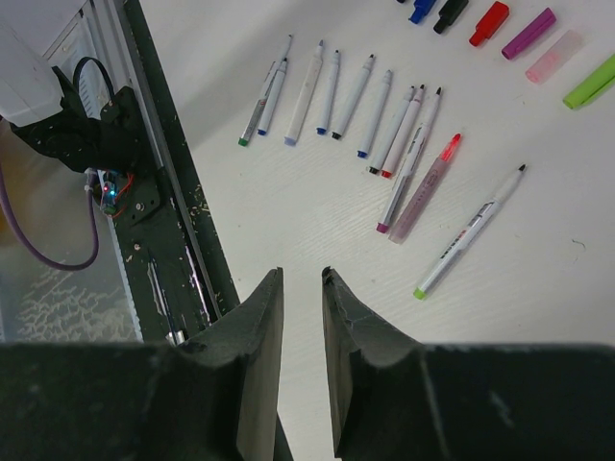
Prompt: To get the magenta cap at [541, 24] closer to the gripper, should someone slide it right or left in the camera image?
Response: left

Prompt: If you stood opposite the camera facing the lens, which side is the red cap at [494, 18] on, right or left?
Response: left

Prompt: To set a cup down as far from the pale pink translucent cap at [564, 48] as possible, which side of the image should it go on, left or right?
Response: left

Prompt: Were this image turned on its side counterclockwise, would the red cap at [494, 18] be shown below or above the lime-green cylindrical cap at [597, 84]?
Response: below

Prompt: If the magenta cap at [541, 24] is the target, is a rightward correction in the camera view the wrong move?
Response: no

